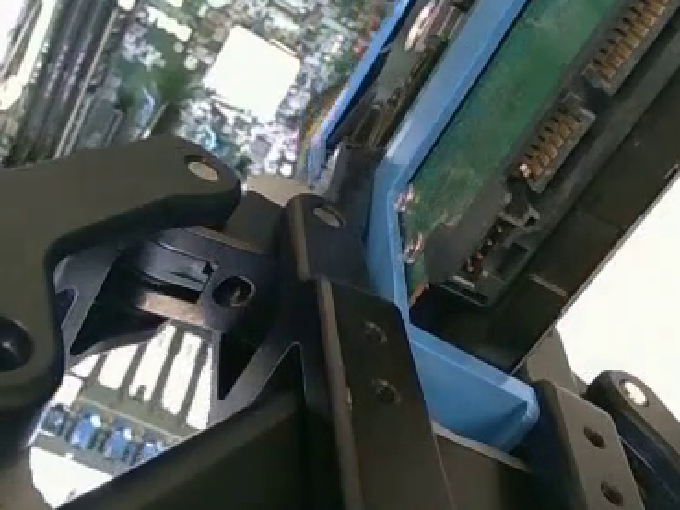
What depth would a depth sensor at the camera report for pixel [505, 81]? Give it in millimeters. No need to be exact. Format: JSON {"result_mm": 117}
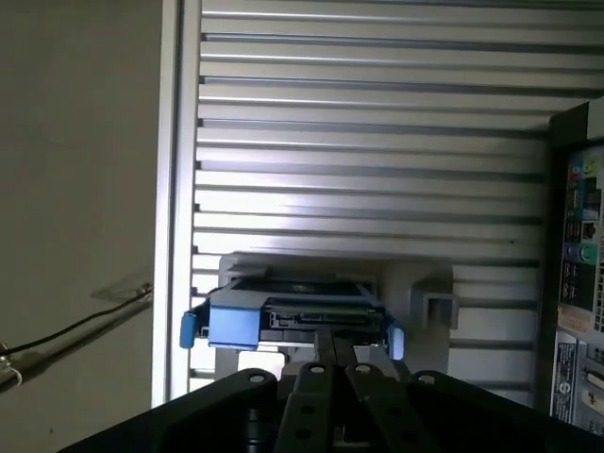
What depth would a depth sensor at the camera report for pixel [156, 378]? Give it in millimeters. No need to be exact. Format: JSON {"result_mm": 358}
